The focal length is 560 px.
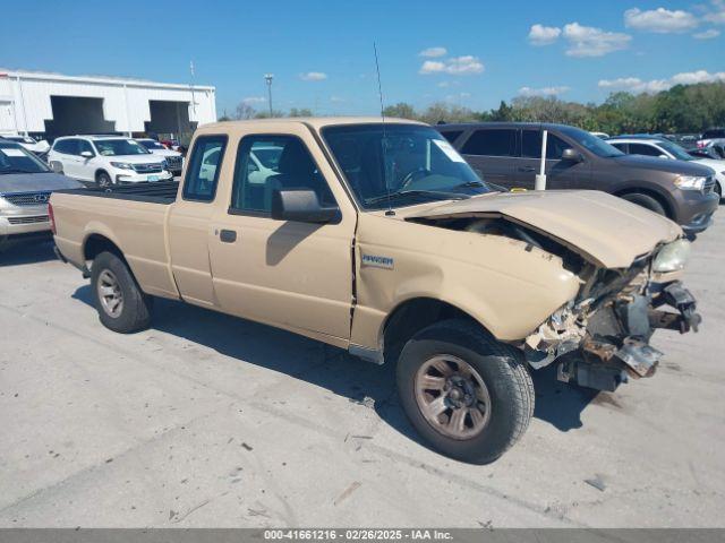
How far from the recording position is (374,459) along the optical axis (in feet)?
11.3

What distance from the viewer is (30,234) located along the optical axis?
28.7 feet

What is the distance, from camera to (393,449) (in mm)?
3535

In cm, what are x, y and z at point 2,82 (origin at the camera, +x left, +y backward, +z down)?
(2376, -3709, -1253)

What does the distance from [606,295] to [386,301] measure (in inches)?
51.5

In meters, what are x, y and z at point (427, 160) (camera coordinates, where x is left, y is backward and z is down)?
(-0.50, -4.35, -0.86)

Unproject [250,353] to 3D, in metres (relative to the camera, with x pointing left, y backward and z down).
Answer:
(1.02, -5.11, 0.75)

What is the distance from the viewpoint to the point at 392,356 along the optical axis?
16.2 feet

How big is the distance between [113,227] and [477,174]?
3422 millimetres

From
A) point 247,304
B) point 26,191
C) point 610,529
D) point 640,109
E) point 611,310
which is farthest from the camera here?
point 640,109

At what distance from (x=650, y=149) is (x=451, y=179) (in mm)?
10339

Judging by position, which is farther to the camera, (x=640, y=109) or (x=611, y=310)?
(x=640, y=109)

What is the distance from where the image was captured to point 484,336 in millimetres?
3174

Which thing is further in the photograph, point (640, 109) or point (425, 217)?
point (640, 109)

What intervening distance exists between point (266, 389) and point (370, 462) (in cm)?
128

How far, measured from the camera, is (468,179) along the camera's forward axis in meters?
4.46

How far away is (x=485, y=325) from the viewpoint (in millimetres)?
3023

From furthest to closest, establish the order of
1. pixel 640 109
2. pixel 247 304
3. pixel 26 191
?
pixel 640 109
pixel 26 191
pixel 247 304

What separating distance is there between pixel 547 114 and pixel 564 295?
3461 cm

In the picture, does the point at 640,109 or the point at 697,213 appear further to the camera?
the point at 640,109

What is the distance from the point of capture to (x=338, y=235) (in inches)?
143

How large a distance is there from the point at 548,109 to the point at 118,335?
3703 centimetres

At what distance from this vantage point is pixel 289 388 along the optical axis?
4.39 m
